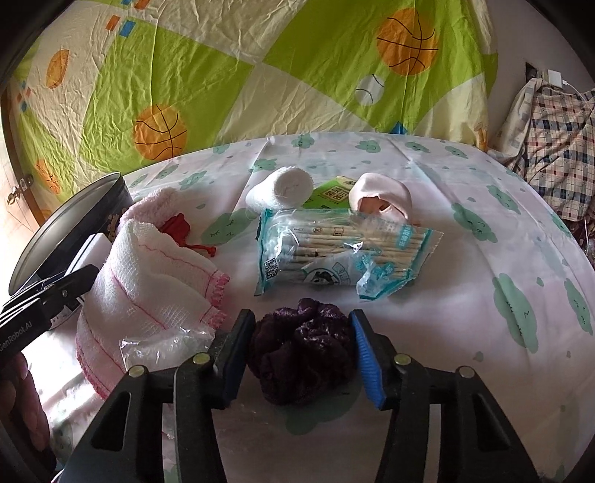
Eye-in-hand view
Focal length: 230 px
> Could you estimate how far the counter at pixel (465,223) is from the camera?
About 7.2 inches.
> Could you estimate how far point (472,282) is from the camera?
About 5.3 inches.
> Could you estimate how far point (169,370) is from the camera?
About 2.7 inches.
